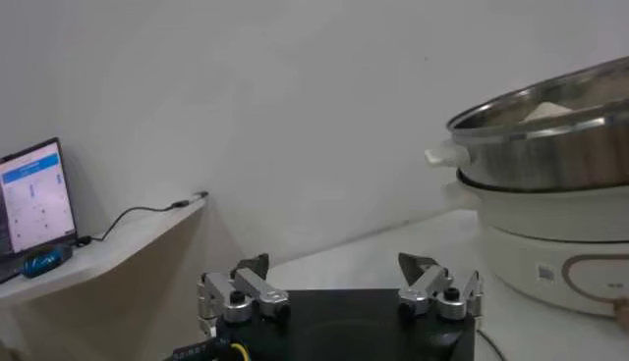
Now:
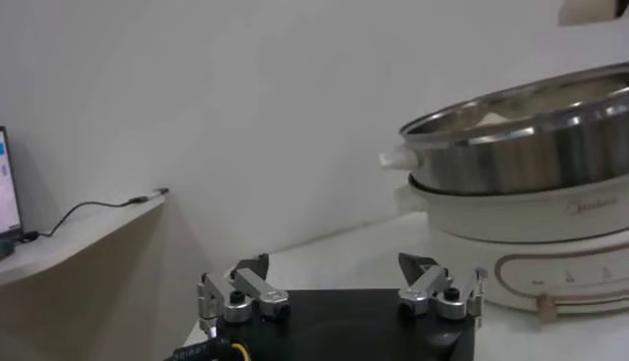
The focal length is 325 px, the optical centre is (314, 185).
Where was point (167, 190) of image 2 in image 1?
[207, 194]
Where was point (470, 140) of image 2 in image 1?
[528, 134]
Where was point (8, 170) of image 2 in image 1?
[62, 178]
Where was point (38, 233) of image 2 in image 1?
[91, 238]
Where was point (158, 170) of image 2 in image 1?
[198, 174]
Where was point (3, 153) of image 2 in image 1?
[57, 163]
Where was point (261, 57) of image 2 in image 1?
[295, 57]
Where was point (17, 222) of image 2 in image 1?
[72, 227]
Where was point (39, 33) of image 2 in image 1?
[86, 49]
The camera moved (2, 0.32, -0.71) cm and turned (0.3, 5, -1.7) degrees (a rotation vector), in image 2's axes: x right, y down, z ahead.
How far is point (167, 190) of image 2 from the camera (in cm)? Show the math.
Same point in image 1: (207, 194)
Lens distortion: small
With the camera's turn undone = (207, 194) rotated by (-0.3, -5, 1.7) degrees = (174, 192)
Parallax in x = 174 - 167 = 7 px, too small to triangulate
Depth by eye ~ 75.3 cm
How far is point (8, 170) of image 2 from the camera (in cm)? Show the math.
Same point in image 1: (62, 178)
Lens distortion: small
With the camera's turn undone = (62, 178) rotated by (-0.3, -5, 1.7) degrees = (14, 171)
Parallax in x = 14 - 8 = 6 px, too small to triangulate
Depth by eye ~ 70.8 cm
